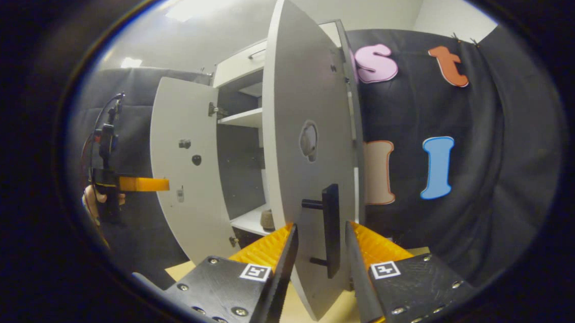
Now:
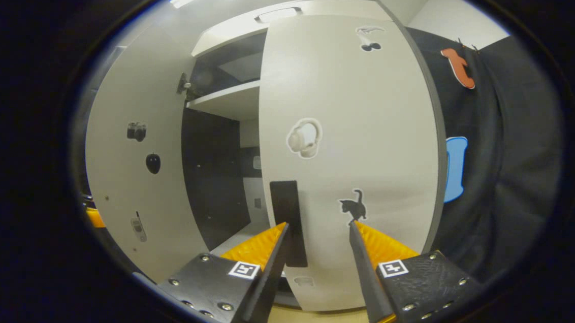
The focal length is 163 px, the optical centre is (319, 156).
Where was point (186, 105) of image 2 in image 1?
[217, 122]
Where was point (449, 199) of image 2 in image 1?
[432, 197]
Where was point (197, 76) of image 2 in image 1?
[223, 101]
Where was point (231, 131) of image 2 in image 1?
[253, 135]
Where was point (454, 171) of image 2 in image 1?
[436, 170]
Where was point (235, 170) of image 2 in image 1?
[255, 164]
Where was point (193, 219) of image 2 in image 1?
[222, 195]
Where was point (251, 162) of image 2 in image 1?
hidden
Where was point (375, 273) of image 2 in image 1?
on the gripper
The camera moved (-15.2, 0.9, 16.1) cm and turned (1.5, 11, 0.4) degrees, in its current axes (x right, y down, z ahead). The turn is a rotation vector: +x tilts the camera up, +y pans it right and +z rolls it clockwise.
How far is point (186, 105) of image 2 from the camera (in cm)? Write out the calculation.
In image 1: (217, 122)
Lens distortion: too large to triangulate
Estimated depth ≈ 28.6 cm
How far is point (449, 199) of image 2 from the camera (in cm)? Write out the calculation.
In image 1: (432, 197)
Lens distortion: too large to triangulate
Estimated depth ≈ 49.4 cm
